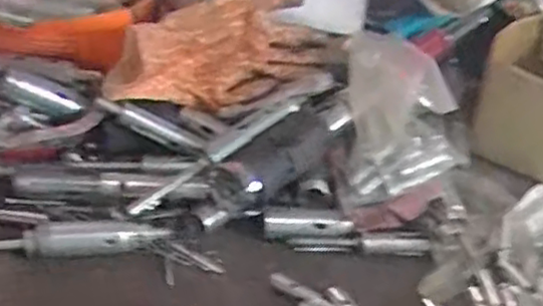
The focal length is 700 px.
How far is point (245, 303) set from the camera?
0.491m

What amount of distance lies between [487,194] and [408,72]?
12.4 cm

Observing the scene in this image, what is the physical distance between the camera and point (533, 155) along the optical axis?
0.661 meters

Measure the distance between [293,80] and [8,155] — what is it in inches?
9.38

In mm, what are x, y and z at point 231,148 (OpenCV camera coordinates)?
(-32, -3, 547)

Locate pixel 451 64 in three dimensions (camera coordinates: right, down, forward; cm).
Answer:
(18.1, -8.9, 70.8)

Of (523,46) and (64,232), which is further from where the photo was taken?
(523,46)

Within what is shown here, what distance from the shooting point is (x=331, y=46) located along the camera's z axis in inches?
25.29

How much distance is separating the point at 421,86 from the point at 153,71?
0.723 feet

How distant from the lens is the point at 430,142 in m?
0.576

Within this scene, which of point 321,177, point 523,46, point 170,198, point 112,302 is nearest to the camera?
point 112,302

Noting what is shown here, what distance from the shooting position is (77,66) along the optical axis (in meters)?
0.556

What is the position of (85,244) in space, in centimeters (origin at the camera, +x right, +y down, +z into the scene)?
(-13.4, 6.6, 50.0)

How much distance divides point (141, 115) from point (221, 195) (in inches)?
3.73

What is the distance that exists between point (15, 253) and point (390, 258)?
0.941 ft

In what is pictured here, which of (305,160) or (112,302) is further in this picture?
(305,160)

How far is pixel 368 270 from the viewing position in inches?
22.16

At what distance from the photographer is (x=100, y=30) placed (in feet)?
1.814

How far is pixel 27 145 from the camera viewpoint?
0.536 meters

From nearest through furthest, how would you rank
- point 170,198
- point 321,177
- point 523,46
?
1. point 170,198
2. point 321,177
3. point 523,46

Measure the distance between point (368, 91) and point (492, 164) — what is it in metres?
0.166

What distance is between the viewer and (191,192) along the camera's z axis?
1.741ft
